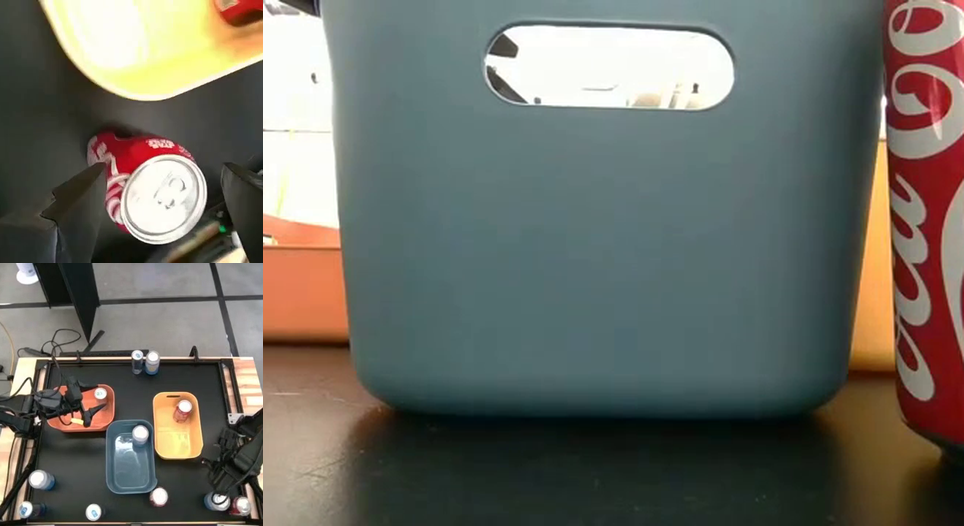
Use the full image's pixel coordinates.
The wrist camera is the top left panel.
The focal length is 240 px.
quick q: the red soda can at (x=160, y=191) under 60 mm from the cam?
[A] Yes [B] No
[B]
what's the real distance the red soda can at (x=160, y=191) to pixel (x=228, y=144)
[A] 175 mm [B] 349 mm [C] 44 mm [D] 87 mm
[A]
Estimate the distance from the camera to pixel (x=46, y=211).
[A] 33 mm [B] 64 mm [C] 122 mm
[B]
Need depth of pixel (x=111, y=15) from the camera.
[A] 427 mm [B] 224 mm [C] 118 mm [D] 62 mm
[B]
Find the depth of pixel (x=113, y=123).
[A] 247 mm [B] 136 mm [C] 448 mm
[A]
What's the camera's distance to pixel (x=39, y=169)?
[A] 116 mm [B] 232 mm
[B]
What's the camera depth reading for pixel (x=14, y=94)?
[A] 428 mm [B] 1678 mm [C] 216 mm [D] 848 mm
[C]
How far does pixel (x=228, y=144) lie from the point of view of this shot?
[A] 122 mm [B] 188 mm [C] 79 mm [D] 291 mm
[D]
